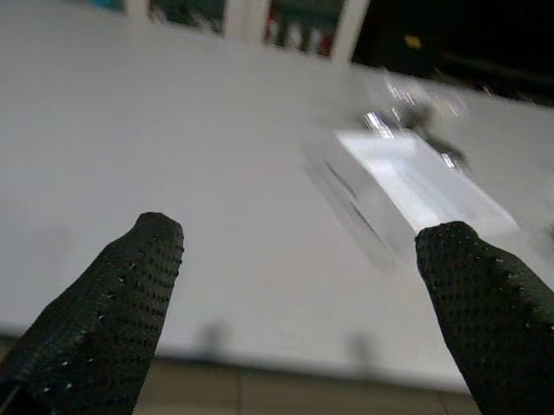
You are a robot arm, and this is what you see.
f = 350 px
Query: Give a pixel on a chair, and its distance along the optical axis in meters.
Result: I can't see the chair here.
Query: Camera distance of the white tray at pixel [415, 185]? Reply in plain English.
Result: 0.345m.
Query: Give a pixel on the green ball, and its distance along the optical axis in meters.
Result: I can't answer that: there isn't a green ball in the photo.
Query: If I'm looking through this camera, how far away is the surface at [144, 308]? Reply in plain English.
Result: The surface at [144, 308] sits about 0.076m away.
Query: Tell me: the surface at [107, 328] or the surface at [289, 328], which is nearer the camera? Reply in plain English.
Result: Should be the surface at [107, 328].
